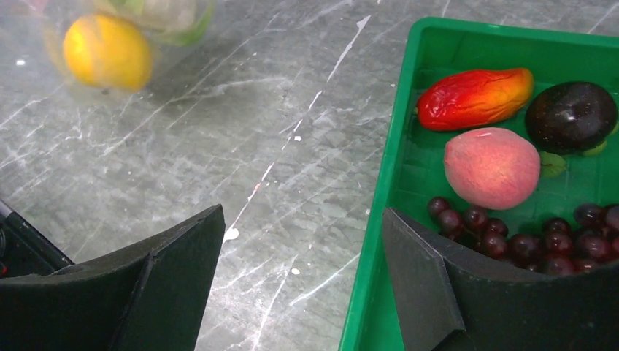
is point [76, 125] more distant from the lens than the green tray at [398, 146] yes
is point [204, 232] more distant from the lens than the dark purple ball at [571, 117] no
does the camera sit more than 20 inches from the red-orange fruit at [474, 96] no
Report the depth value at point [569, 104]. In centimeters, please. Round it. 26
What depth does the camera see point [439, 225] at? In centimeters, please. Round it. 28
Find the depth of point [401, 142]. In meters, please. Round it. 0.29
